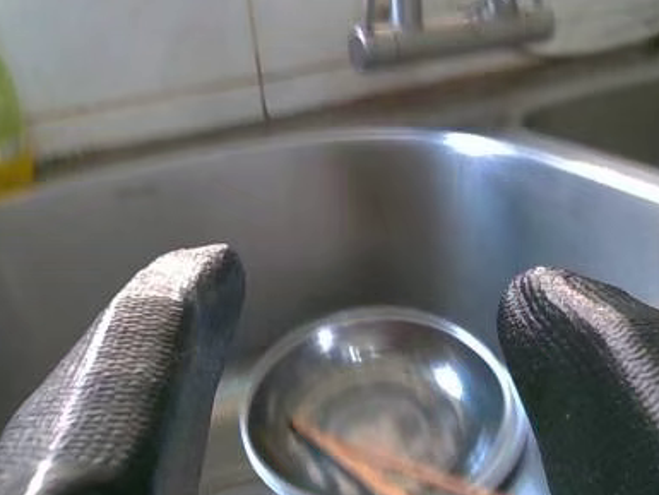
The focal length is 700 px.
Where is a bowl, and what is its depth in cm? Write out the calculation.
Pixel: (394, 379)
Edges: (273, 491), (485, 347)
Span in the image = √((485 − 273)² + (491 − 347)²) = 256 px
Physical span ≈ 16.4 cm
Depth = focal length × physical span ÷ span in the image = 700 × 16.4 ÷ 256 = 44.8 cm
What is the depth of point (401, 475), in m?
0.399
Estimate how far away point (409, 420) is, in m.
0.452
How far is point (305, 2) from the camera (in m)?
0.577
